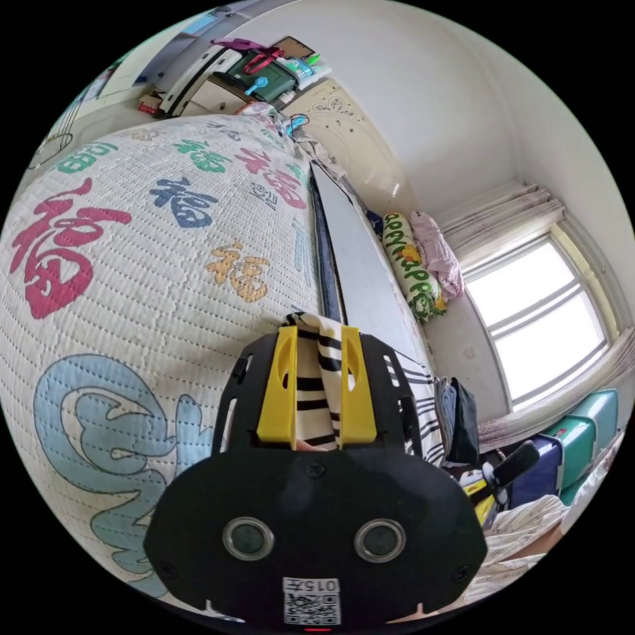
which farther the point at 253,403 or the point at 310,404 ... the point at 310,404
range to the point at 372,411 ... 6.9 cm
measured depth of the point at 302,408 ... 21.0 cm
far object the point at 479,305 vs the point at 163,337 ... the point at 479,305
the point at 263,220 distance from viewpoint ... 29.8 cm
